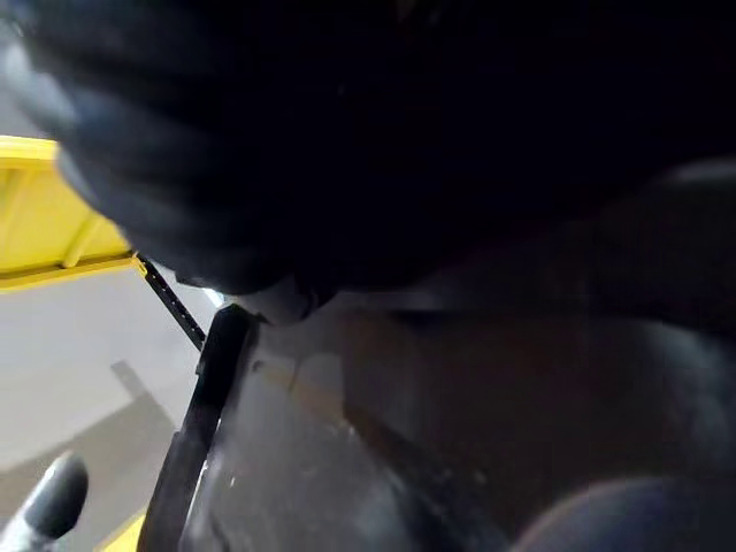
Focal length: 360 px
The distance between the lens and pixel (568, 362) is 65 millimeters.
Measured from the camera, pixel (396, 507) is 86 millimeters away.
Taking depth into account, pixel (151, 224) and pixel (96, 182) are 9 millimeters apart.
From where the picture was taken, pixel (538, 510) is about 62 millimeters away.
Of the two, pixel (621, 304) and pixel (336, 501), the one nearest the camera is pixel (621, 304).
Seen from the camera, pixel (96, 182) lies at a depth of 56 millimeters.
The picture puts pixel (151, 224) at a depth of 60 millimeters.
